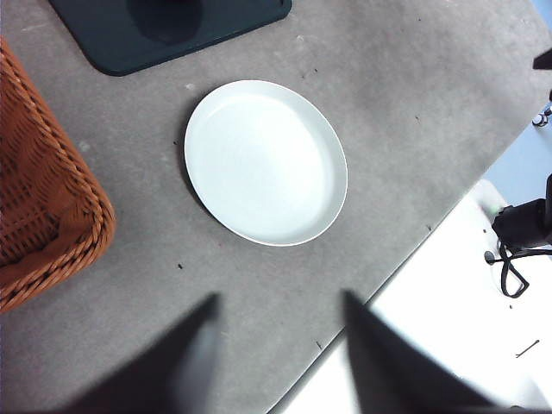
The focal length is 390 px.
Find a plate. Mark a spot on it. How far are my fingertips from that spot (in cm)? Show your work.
Where the fingertips would meet: at (285, 301), depth ~ 12.3 cm
Plate: at (208, 129), depth ~ 40.3 cm
Ahead = object depth - fingertip depth = 40.3 - 12.3 = 28.0 cm
Right of the fingertips ~ -7.7 cm
Down from the fingertips ~ -11.0 cm
Distance = sqrt(ahead**2 + right**2 + down**2) = sqrt(28.0**2 + (-7.7)**2 + (-11.0)**2) = 31.1 cm
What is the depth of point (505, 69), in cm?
69.6
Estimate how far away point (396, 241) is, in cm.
47.6
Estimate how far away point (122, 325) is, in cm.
32.4
